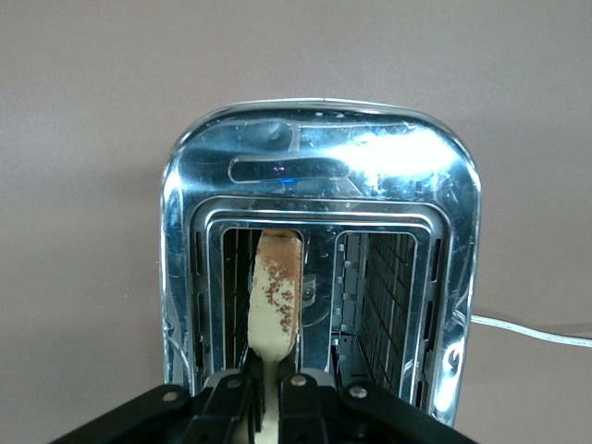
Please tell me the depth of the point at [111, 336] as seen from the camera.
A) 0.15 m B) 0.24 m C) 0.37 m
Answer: C)
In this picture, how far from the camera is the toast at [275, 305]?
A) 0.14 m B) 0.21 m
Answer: A)
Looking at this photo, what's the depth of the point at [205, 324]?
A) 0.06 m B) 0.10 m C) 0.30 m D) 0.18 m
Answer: D)
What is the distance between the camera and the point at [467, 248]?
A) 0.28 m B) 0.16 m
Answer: B)
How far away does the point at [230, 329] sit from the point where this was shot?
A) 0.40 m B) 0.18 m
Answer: B)
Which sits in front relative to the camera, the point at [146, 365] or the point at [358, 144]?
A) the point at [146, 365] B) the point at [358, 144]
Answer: B)
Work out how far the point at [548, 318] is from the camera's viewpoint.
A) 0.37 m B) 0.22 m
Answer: A)
